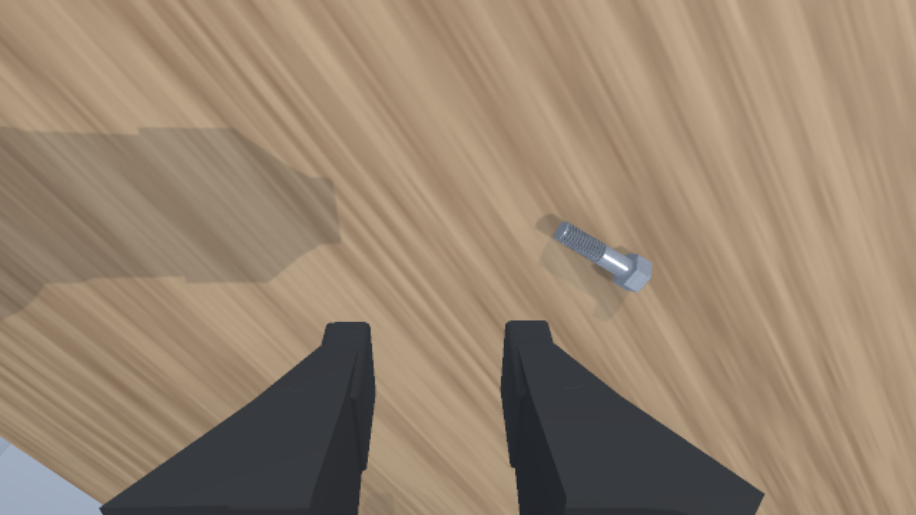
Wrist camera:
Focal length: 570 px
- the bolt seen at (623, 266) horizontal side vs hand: right
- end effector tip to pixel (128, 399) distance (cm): 13.2
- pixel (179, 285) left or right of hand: left
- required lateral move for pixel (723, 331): right
